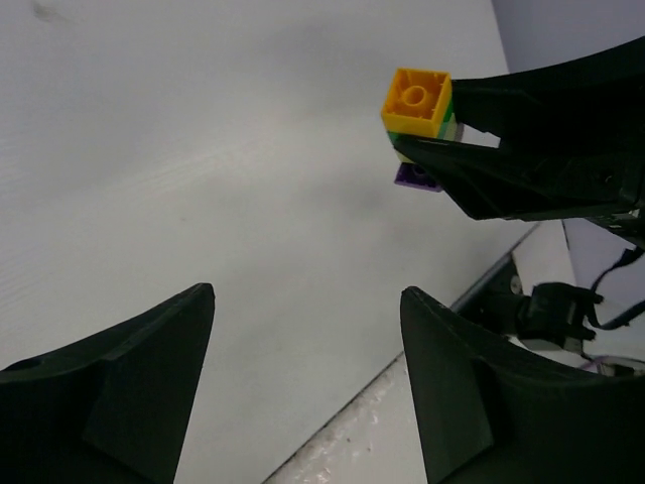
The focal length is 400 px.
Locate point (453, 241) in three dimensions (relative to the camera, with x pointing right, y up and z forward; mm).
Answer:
(190, 10, 555)

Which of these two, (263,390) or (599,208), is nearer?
(599,208)

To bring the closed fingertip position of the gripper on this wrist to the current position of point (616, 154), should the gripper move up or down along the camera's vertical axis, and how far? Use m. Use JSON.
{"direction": "up", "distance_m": 0.061}

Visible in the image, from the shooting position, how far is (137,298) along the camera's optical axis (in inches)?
12.49

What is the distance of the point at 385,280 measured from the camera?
1.568 ft

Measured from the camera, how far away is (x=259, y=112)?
14.98 inches

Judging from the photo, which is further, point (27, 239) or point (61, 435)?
point (27, 239)

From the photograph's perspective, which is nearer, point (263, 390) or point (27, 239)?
point (27, 239)

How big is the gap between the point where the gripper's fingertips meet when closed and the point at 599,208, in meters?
0.155

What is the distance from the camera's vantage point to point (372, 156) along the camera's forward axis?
46.6cm

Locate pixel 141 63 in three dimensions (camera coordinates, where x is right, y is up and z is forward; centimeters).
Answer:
(-14.4, 15.1, 31.8)

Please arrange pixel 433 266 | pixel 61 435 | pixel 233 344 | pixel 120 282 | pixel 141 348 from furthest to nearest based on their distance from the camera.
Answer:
pixel 433 266 → pixel 233 344 → pixel 120 282 → pixel 141 348 → pixel 61 435

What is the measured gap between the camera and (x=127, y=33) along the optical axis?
1.023ft

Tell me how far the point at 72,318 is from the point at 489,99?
1.062ft

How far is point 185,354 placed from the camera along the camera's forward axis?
0.397 feet

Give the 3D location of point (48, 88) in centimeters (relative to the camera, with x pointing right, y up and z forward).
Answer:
(-19.5, 11.6, 28.2)

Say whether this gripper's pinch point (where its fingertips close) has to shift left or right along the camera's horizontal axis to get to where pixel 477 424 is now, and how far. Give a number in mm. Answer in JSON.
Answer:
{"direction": "right", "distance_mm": 37}

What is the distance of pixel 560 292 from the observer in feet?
1.588

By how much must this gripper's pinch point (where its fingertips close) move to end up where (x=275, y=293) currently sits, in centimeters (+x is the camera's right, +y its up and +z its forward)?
(-3.7, -2.8, 24.1)

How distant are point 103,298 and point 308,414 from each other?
0.772ft

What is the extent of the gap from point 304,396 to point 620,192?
0.332 m

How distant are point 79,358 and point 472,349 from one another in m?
0.082

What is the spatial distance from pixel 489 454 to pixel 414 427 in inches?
19.10

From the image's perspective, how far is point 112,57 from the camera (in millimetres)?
306

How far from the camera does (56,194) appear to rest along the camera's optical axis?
0.285 meters

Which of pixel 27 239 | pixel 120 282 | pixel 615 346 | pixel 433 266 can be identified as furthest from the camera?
pixel 433 266

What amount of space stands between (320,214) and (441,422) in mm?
336
